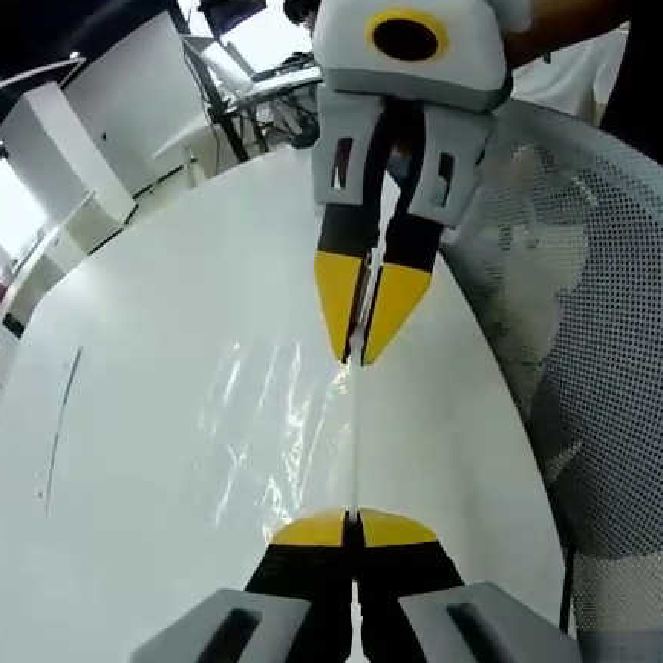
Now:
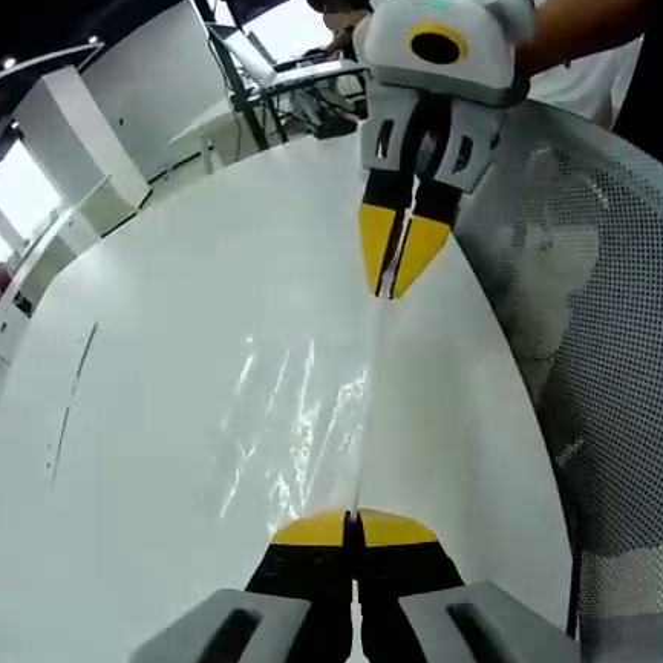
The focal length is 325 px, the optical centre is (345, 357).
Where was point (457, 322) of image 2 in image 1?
[440, 330]
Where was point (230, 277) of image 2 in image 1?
[214, 294]
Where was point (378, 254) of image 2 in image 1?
moved
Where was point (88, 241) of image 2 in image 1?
[75, 259]
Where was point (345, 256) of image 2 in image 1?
hidden
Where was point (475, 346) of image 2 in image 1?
[460, 354]
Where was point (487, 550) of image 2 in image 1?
[480, 558]
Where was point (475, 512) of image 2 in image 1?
[466, 521]
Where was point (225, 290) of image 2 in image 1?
[209, 306]
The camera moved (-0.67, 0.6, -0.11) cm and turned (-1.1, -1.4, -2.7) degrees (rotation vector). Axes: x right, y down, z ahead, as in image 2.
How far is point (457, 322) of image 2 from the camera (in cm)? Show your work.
Match in image 1: (440, 330)
Lens distortion: small
Corrected for the turn = (440, 330) rotated by (1.1, 1.4, 2.7) degrees = (450, 328)
Disparity in x = 450 − 457 = -7 px, too small to triangulate
Depth by eye ≈ 26.3 cm
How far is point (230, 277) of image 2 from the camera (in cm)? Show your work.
Match in image 1: (214, 294)
Lens distortion: too large to triangulate
Depth by eye ≈ 38.8 cm
